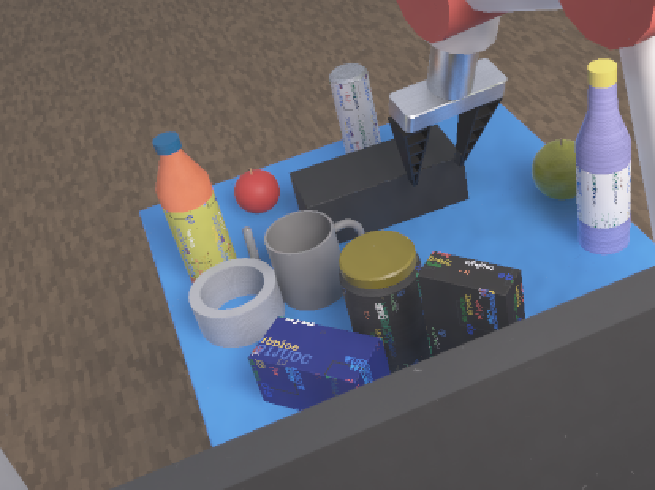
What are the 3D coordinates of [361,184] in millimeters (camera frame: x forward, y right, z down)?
(1116, 43, -76)

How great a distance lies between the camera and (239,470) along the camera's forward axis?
0.313 metres

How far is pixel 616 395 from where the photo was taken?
35.4 cm

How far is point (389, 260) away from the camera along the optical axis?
883 millimetres

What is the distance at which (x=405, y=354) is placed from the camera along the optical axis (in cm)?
92.7

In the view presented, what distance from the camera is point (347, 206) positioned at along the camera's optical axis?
1115mm

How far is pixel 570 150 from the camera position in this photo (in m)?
1.083

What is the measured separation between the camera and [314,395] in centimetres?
90.8

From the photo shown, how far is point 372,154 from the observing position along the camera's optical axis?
1.165 m

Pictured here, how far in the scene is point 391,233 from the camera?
3.003 feet

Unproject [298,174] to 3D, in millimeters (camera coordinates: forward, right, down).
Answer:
(1162, -37, -91)

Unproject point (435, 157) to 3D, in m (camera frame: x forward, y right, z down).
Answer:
(1.130, 0.138, -0.111)
